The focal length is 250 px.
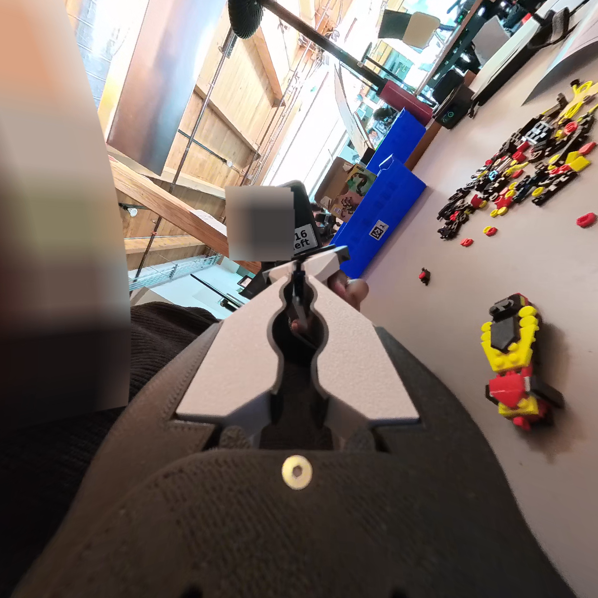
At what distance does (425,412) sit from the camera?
65 millimetres

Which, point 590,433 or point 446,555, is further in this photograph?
point 590,433

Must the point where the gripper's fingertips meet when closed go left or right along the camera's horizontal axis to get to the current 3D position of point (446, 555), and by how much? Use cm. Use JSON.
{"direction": "right", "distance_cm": 2.4}

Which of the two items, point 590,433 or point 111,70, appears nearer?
point 590,433

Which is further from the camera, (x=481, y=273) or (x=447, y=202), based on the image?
(x=447, y=202)

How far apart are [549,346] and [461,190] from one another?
29.4cm

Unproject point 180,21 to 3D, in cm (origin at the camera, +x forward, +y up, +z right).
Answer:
(197.6, 218.5, -93.1)

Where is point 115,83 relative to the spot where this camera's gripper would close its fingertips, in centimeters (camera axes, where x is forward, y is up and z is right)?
(179.6, 165.8, -142.6)

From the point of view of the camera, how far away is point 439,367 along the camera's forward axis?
208mm

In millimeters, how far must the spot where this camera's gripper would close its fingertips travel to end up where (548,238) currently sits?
185

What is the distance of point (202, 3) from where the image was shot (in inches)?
77.65

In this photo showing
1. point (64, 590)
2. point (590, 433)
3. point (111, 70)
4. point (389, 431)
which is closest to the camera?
point (64, 590)

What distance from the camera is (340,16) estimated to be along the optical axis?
4836 mm

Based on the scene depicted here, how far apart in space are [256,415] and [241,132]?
5724 mm

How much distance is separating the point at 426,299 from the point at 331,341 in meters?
0.241

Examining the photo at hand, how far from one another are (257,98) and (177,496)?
6.403m

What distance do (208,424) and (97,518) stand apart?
24 millimetres

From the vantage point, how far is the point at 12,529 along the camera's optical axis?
147 millimetres

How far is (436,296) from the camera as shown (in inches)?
10.62

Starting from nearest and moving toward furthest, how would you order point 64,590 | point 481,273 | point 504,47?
point 64,590 < point 481,273 < point 504,47

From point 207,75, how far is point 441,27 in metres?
2.801

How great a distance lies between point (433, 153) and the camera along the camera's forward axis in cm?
66.7

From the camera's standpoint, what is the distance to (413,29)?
2.092 metres

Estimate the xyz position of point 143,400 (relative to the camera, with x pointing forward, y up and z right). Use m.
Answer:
(0.068, -0.027, -0.042)

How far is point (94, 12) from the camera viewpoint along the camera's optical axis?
151.0cm

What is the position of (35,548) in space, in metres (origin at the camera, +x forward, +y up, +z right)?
(0.146, -0.145, -0.153)

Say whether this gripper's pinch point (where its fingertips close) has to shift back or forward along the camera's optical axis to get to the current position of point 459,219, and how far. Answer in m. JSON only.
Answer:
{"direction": "forward", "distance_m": 0.160}
